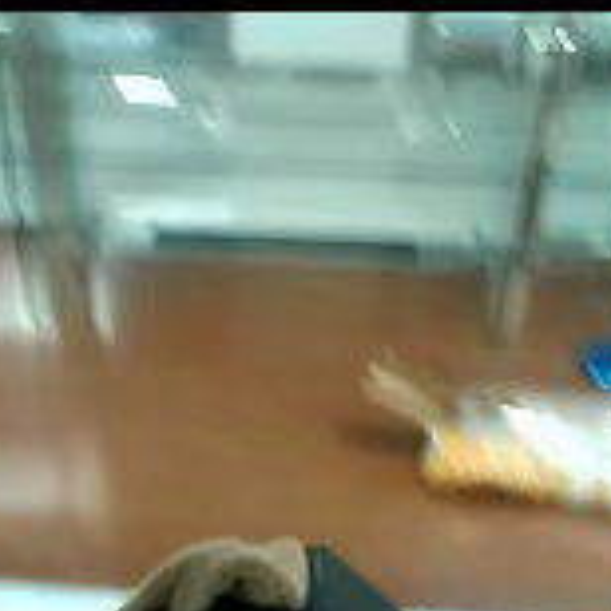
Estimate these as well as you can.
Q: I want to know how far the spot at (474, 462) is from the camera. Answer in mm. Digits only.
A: 778
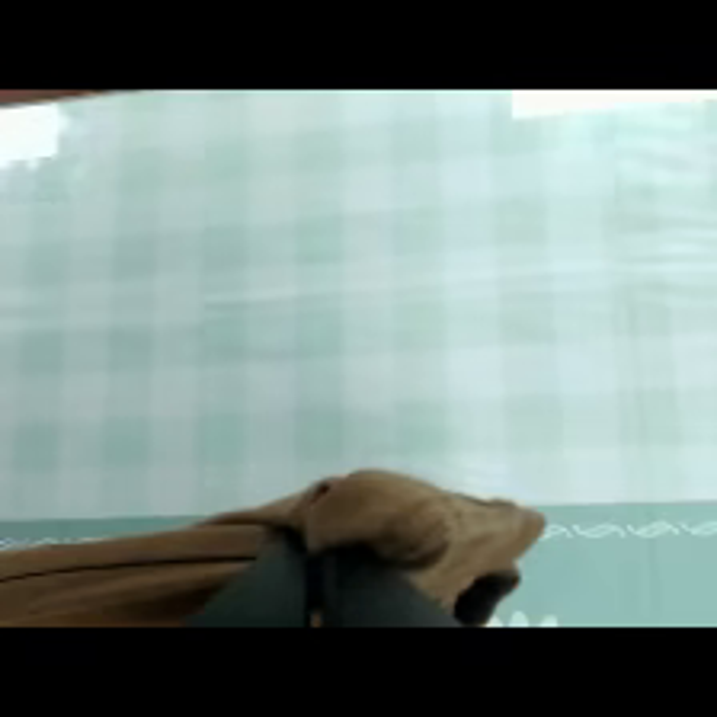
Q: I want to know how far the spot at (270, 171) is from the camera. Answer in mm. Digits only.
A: 621
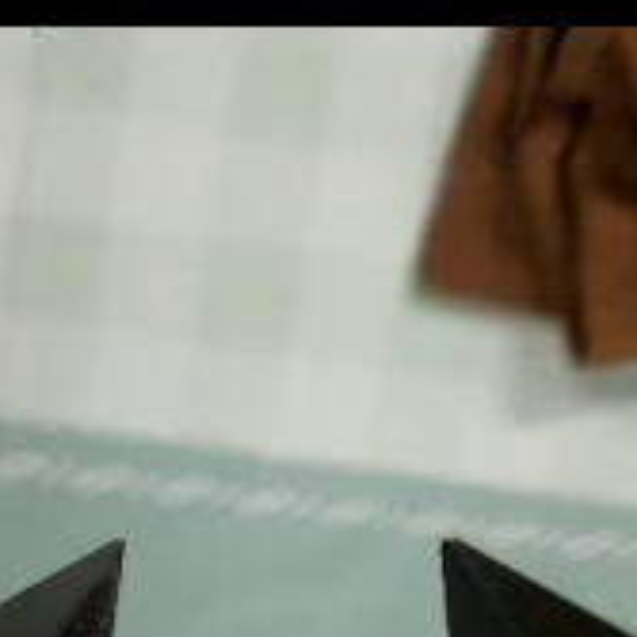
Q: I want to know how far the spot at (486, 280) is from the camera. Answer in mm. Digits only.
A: 374
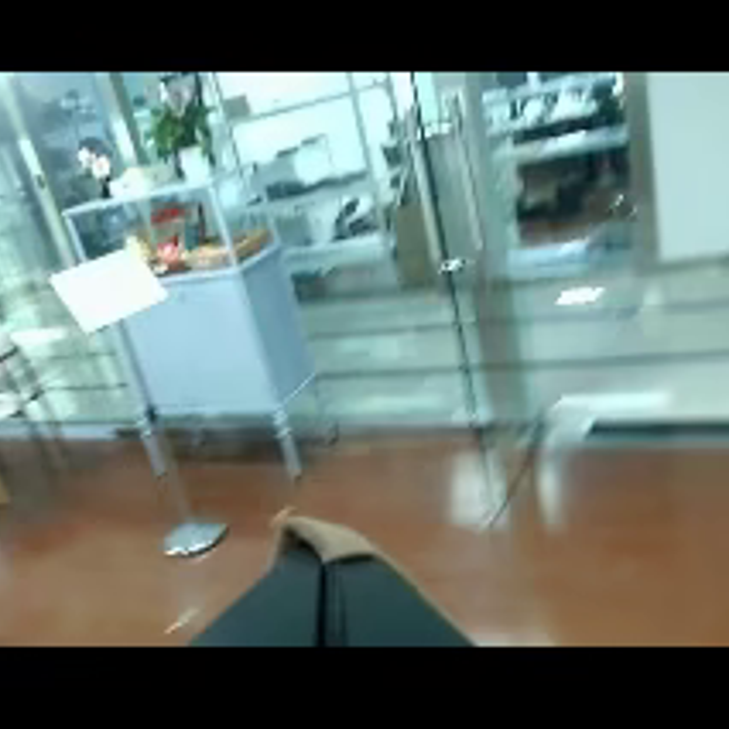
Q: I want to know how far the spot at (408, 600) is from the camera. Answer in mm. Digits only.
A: 149
